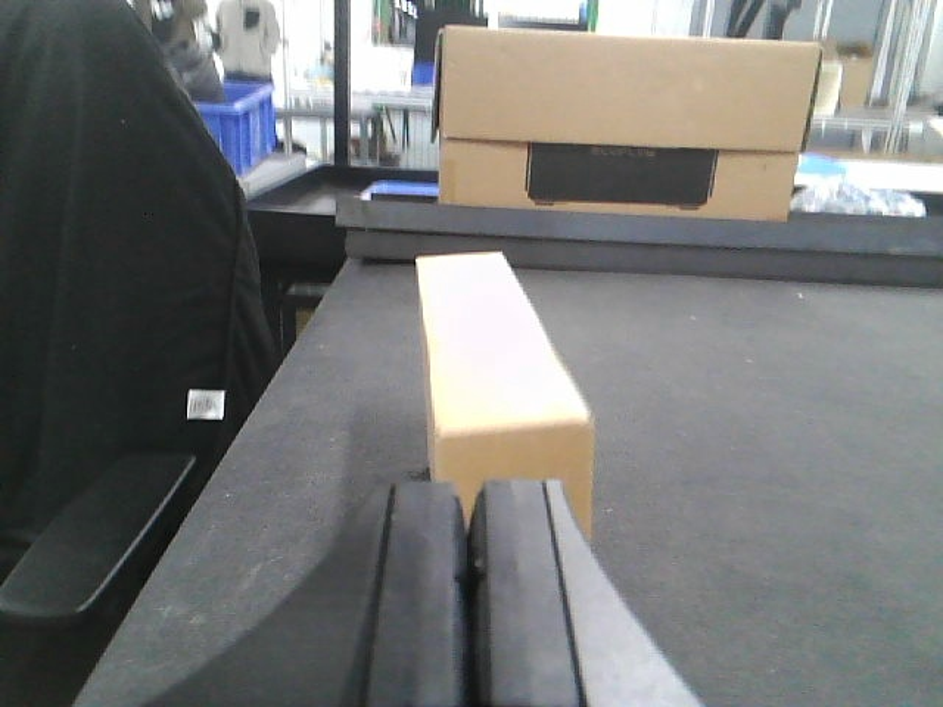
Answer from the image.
1. Can you estimate how wide the large cardboard box at x=568, y=121 actually is?
A) 0.121 m
B) 0.209 m
C) 0.070 m
B
2. Please, the length of the large cardboard box at x=568, y=121?
A) 0.737 m
B) 0.461 m
B
3. Please report the distance between the lens and the large cardboard box at x=568, y=121.
A) 1.418 m
B) 0.906 m
B
